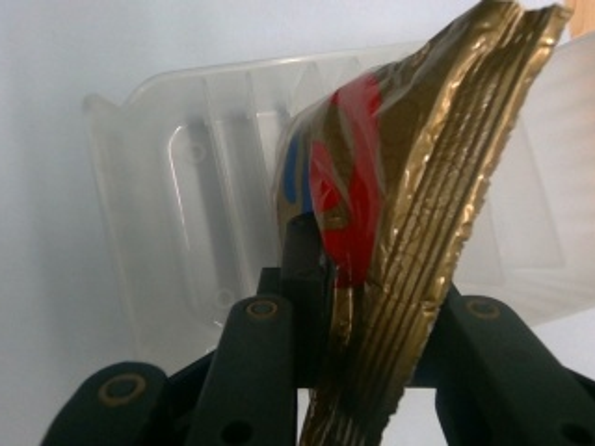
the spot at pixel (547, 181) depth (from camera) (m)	0.22
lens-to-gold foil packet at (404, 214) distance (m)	0.06
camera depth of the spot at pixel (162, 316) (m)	0.24
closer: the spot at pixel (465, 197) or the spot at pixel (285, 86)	spot at pixel (465, 197)
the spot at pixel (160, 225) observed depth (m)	0.24
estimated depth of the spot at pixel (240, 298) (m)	0.25
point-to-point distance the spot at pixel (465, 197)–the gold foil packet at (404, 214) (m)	0.01
